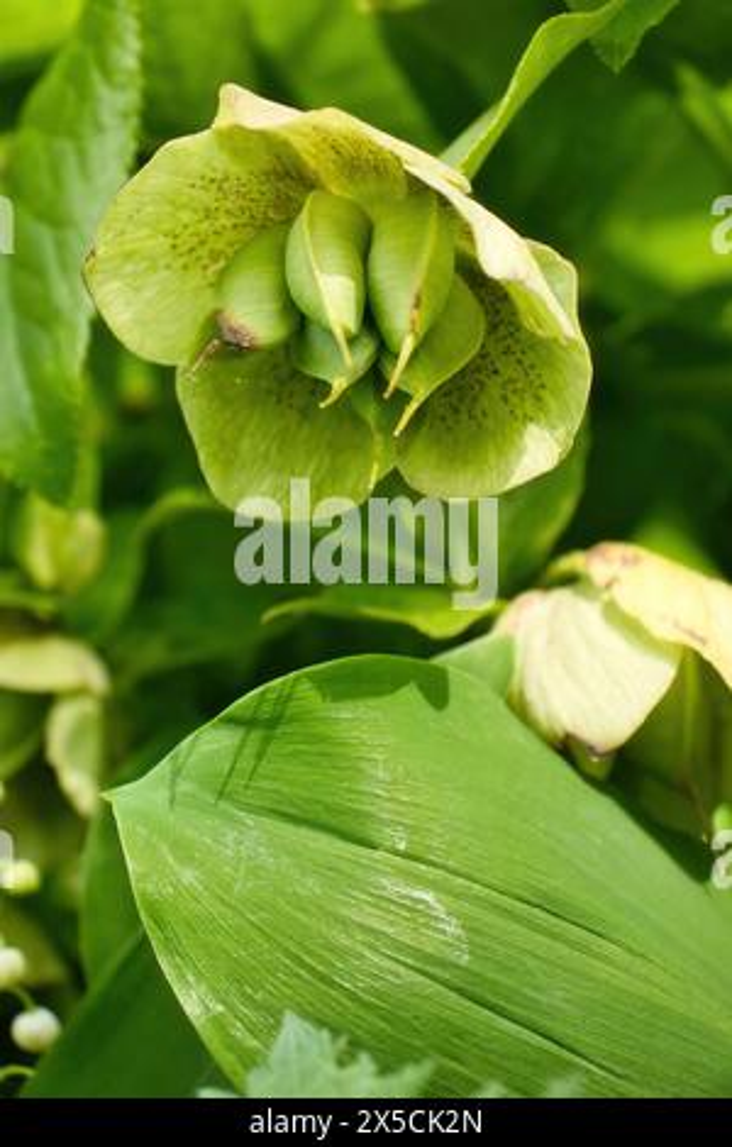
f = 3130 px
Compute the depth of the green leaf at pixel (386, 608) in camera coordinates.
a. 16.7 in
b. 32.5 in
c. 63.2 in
a.

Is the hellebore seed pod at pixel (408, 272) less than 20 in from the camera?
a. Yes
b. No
a.

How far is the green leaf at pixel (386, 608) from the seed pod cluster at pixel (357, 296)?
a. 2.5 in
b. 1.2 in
a.

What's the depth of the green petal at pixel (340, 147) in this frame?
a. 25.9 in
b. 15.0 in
b.

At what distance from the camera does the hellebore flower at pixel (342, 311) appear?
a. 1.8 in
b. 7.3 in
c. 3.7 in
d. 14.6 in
d.

